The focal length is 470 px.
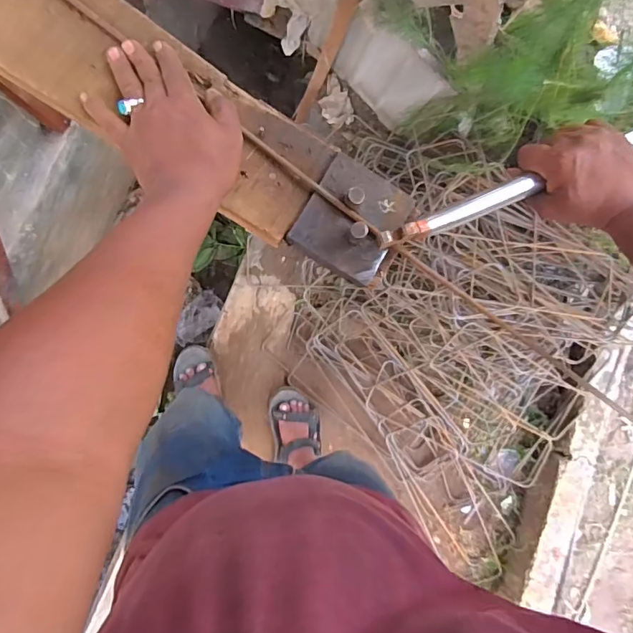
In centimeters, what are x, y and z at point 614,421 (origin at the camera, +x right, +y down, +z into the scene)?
(73.2, 25.3, 114.2)

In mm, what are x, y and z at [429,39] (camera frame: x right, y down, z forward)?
(242, -596, 933)

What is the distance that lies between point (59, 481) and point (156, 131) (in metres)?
0.28

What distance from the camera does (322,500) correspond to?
0.39m

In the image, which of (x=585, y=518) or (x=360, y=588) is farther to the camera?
(x=585, y=518)

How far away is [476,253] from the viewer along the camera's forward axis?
1.02 m

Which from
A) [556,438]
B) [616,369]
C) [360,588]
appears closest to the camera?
[360,588]

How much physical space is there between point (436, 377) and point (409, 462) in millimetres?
259

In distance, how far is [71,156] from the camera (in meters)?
1.32

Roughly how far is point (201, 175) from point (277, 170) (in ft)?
0.28

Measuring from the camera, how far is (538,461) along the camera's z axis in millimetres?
1277

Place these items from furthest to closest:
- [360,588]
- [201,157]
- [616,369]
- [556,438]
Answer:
1. [556,438]
2. [616,369]
3. [201,157]
4. [360,588]

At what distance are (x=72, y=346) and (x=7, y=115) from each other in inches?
46.37

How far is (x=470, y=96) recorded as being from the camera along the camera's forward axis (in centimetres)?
93.7

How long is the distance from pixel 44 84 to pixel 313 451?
1078 millimetres

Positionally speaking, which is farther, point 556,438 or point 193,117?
point 556,438

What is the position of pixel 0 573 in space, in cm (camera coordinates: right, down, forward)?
(-10.8, 8.7, 18.0)

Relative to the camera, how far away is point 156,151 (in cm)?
38.1

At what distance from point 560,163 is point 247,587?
1.287ft

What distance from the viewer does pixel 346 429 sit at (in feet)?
4.42

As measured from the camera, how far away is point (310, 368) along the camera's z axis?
51.36 inches

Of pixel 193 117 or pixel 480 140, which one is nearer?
pixel 193 117

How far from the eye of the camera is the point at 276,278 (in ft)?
4.29
